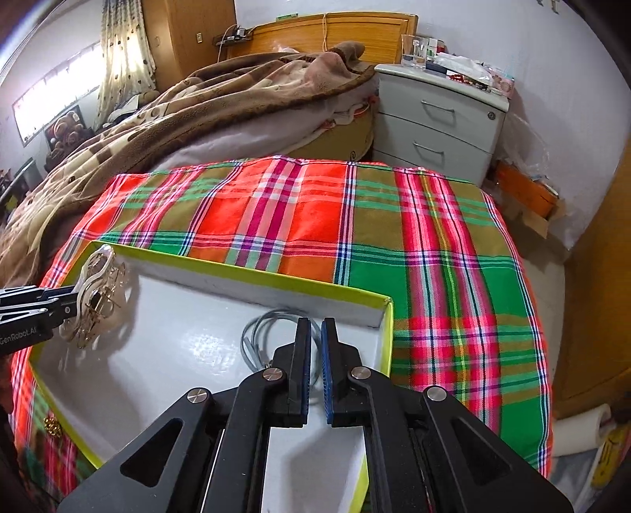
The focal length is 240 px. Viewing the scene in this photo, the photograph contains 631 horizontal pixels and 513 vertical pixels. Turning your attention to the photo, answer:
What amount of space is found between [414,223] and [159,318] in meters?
0.218

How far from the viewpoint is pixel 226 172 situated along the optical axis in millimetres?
256

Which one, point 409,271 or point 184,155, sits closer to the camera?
point 409,271

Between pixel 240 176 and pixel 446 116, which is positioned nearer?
pixel 240 176

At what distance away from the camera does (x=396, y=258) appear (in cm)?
17.5

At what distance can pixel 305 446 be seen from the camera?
10.1cm

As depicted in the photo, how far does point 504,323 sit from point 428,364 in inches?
2.79

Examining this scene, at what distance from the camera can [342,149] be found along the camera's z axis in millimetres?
680

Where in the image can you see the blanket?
(165, 118)

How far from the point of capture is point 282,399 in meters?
0.070

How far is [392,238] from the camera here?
186mm

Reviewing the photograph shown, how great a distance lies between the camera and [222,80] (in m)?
0.855

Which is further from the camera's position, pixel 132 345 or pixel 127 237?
pixel 127 237

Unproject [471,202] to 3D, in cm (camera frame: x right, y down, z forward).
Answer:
(16.8, -6.6, 21.4)

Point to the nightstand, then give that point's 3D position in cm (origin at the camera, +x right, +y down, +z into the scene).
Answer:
(438, 118), at (35.2, -41.5, 53.0)

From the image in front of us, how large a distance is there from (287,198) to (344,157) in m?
0.571

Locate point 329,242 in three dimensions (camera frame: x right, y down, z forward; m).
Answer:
(0.012, -0.017, 0.185)

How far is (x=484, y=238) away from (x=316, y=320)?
17.0 cm

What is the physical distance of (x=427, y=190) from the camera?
22.6 centimetres

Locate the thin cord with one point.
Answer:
(260,331)
